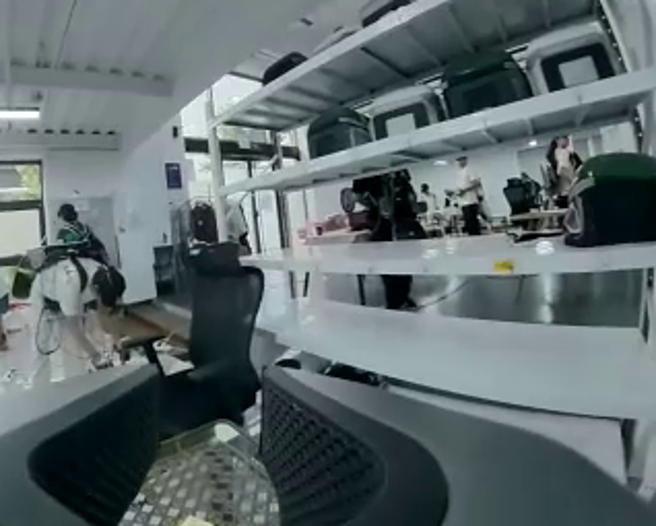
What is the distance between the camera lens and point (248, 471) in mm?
677

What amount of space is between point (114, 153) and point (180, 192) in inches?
47.22

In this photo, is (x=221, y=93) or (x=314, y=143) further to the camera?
(x=221, y=93)

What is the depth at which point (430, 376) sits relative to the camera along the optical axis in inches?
45.53

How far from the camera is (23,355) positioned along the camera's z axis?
218.8 centimetres

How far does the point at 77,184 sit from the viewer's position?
3.128 metres

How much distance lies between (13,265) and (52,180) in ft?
4.459

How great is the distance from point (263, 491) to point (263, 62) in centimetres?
683.2

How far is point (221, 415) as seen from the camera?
3.905ft

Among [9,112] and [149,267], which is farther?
[149,267]

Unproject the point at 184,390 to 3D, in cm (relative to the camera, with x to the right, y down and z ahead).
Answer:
(-63.2, 63.0, 133.1)

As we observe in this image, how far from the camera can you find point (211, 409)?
1.208 m

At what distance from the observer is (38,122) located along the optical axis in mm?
2372

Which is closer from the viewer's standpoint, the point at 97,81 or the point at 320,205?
the point at 97,81

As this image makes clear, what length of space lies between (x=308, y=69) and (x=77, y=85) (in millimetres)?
2177

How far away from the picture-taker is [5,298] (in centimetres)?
228.8

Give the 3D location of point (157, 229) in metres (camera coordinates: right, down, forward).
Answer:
(-2.407, -0.443, 3.986)

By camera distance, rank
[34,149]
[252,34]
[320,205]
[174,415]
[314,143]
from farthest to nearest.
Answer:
[320,205], [34,149], [252,34], [314,143], [174,415]

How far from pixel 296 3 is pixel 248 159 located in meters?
4.365

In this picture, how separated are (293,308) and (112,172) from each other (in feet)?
11.440

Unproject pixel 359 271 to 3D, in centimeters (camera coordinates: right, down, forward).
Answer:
(12.0, 3.1, 122.5)

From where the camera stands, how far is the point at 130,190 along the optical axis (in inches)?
145.37

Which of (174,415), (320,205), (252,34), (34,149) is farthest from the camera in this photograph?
(320,205)
